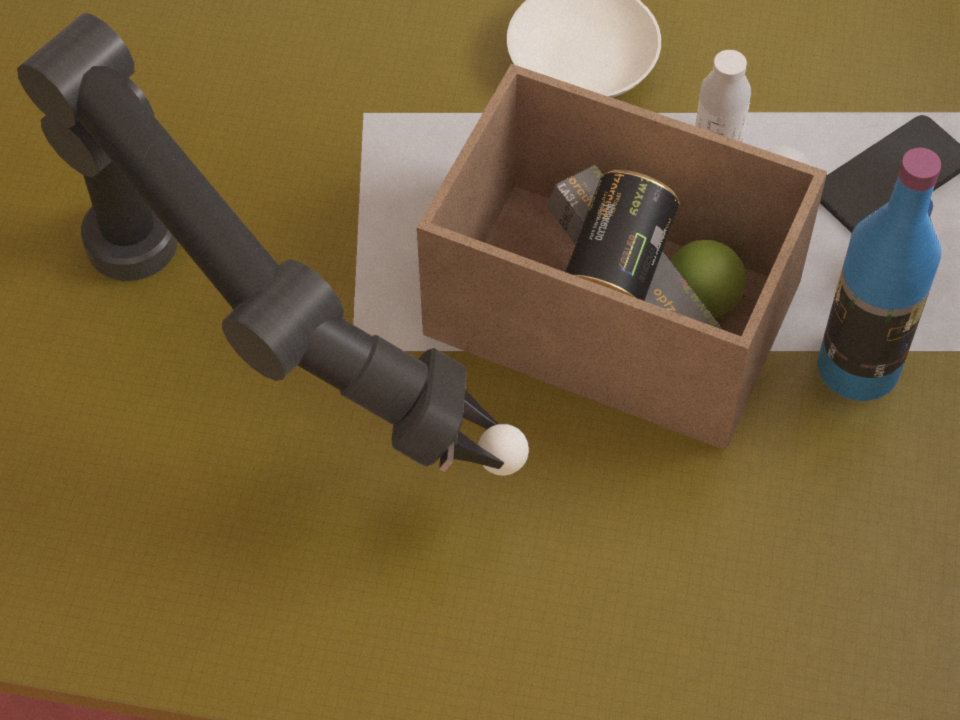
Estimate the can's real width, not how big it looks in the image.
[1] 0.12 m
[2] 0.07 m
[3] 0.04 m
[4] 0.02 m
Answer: [2]
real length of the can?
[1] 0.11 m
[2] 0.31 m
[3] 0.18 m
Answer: [1]
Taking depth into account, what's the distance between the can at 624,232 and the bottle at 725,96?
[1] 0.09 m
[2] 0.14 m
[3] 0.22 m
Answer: [3]
